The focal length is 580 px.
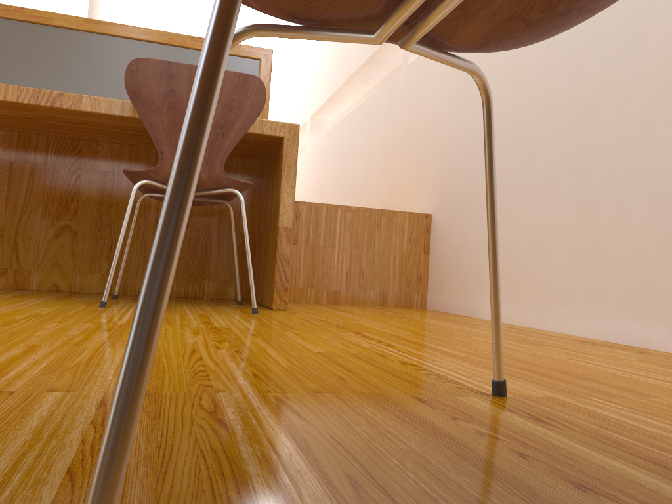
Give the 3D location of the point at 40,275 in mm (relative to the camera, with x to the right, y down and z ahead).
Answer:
(-1056, 83, 2080)

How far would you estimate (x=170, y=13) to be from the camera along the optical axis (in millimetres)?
7265

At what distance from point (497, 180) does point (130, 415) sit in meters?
1.96

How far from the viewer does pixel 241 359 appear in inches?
32.4

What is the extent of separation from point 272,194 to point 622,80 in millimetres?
1122

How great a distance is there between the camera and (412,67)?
2.89 metres

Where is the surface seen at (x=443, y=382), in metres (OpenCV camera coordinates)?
(0.14, 0.17, 0.75)

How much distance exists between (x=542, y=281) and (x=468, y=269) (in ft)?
1.49

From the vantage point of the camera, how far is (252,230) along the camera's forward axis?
2.29 metres

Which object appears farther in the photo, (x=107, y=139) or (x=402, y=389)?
(x=107, y=139)

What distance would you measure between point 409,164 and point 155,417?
247 cm

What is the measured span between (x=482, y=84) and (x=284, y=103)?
6668 millimetres

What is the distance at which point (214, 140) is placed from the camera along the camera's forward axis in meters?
1.66

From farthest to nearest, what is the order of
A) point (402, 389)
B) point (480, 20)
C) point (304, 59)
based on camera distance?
1. point (304, 59)
2. point (402, 389)
3. point (480, 20)

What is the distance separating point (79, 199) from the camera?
2.12m

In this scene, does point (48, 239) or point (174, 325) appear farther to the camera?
point (48, 239)

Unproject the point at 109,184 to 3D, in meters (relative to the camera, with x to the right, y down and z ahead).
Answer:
(-0.84, -0.25, 2.15)

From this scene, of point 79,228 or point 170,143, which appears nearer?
point 170,143

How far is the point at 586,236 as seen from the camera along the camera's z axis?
1598 millimetres

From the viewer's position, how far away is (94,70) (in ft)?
7.16

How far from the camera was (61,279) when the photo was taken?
210 centimetres

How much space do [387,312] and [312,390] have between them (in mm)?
1477

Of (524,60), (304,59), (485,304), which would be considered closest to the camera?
(524,60)
